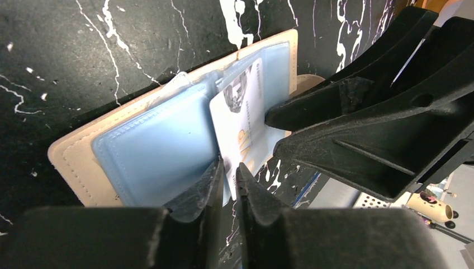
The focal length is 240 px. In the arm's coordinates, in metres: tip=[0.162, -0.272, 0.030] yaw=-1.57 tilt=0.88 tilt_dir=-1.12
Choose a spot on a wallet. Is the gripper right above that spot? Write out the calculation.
Wallet: at (129, 161)
Going straight down, the gripper lands at: (211, 155)
Gap right in the picture ≈ -0.054 m
Gap up in the picture ≈ 0.028 m, ignoring height (the point only appears below the landing spot because of the viewpoint)
Picture right, in the arm's axes = (cos(yaw), sin(yaw)) = (cos(-1.57), sin(-1.57)) = (0.001, -1.000)
Picture up, in the arm's axes = (-sin(yaw), cos(yaw)) = (1.000, 0.001)
Move = gap right × picture right + gap up × picture up = -0.054 × (0.001, -1.000) + 0.028 × (1.000, 0.001) = (0.028, 0.054) m
Goal = tip + move = (0.162, -0.272) + (0.028, 0.054) = (0.190, -0.218) m
Distance to move = √(0.028² + 0.054²) = 0.061 m
Lined up (within 0.02 m)? 0.061 ≥ 0.02, so no
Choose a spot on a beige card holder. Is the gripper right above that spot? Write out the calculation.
Beige card holder: at (71, 155)
Going straight down, the gripper lands at: (211, 155)
Gap right in the picture ≈ -0.073 m
Gap up in the picture ≈ 0.041 m
Picture right, in the arm's axes = (cos(yaw), sin(yaw)) = (cos(-1.57), sin(-1.57)) = (0.001, -1.000)
Picture up, in the arm's axes = (-sin(yaw), cos(yaw)) = (1.000, 0.001)
Move = gap right × picture right + gap up × picture up = -0.073 × (0.001, -1.000) + 0.041 × (1.000, 0.001) = (0.041, 0.073) m
Goal = tip + move = (0.162, -0.272) + (0.041, 0.073) = (0.203, -0.199) m
Distance to move = √(0.041² + 0.073²) = 0.084 m
Lined up (within 0.02 m)? 0.084 ≥ 0.02, so no
